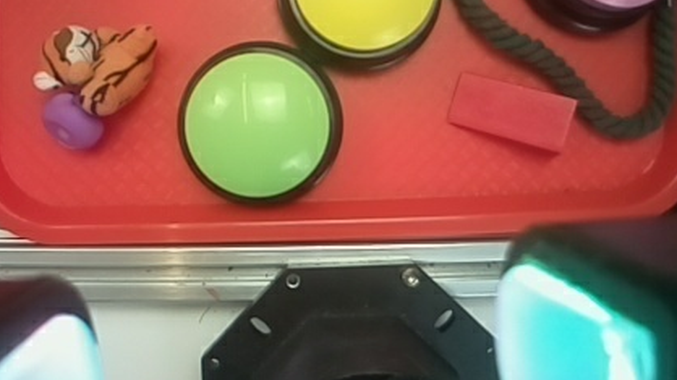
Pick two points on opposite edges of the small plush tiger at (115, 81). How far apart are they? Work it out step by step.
True span ≈ 4.6 cm
Endpoints: (104, 116), (132, 28)
Apparent span = √((132 − 104)² + (116 − 28)²) = 92 px
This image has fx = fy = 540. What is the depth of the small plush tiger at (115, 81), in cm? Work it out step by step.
Depth = focal length × true span ÷ apparent span = 540 × 4.6 ÷ 92 = 27.0 cm
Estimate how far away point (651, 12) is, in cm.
29.4
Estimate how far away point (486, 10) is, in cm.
28.4
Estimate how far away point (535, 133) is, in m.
0.286
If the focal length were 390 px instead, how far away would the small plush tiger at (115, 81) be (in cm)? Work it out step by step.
Depth = focal length × true span ÷ apparent span = 390 × 4.6 ÷ 92 = 19.5 cm
